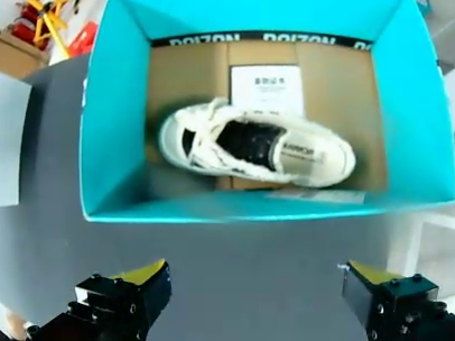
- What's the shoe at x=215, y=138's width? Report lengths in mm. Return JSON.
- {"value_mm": 80}
